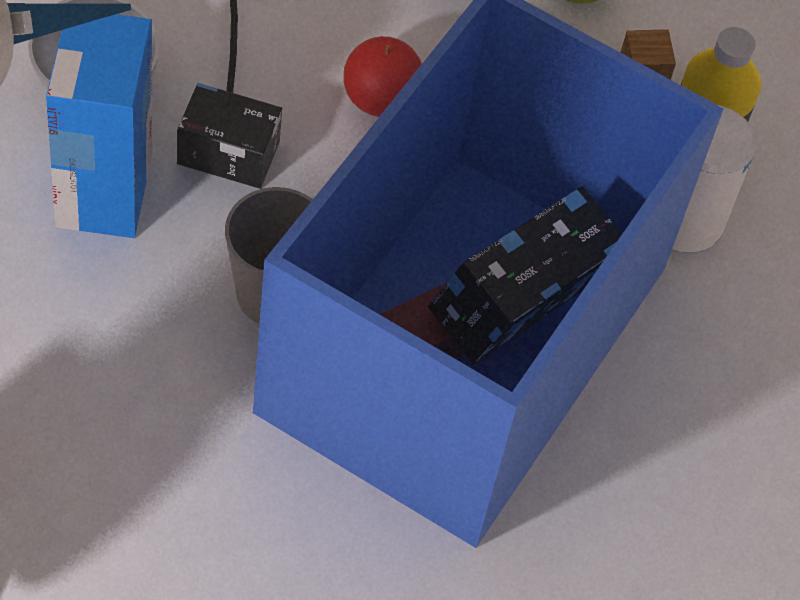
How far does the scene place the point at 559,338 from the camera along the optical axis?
149.9 cm

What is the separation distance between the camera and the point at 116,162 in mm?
1679

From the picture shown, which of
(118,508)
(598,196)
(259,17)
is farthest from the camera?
(259,17)

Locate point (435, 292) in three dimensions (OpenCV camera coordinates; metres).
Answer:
(0.027, -0.006, 1.716)

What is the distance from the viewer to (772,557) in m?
1.674

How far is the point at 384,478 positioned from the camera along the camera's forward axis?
165.4 centimetres

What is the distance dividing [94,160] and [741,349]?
0.530 m

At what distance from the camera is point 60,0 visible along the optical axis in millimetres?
1884

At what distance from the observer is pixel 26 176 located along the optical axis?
178.9 cm

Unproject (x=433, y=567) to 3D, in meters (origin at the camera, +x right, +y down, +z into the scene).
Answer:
(0.025, 0.198, 1.644)

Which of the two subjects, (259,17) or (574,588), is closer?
(574,588)

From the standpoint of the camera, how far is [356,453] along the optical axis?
1649 millimetres

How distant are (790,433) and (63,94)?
0.615 m

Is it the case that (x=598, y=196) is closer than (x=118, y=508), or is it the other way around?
(x=118, y=508)

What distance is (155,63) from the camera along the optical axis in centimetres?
180.2

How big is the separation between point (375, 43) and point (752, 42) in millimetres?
307

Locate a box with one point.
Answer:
(525, 275)

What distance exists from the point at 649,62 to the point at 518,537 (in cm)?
44.3
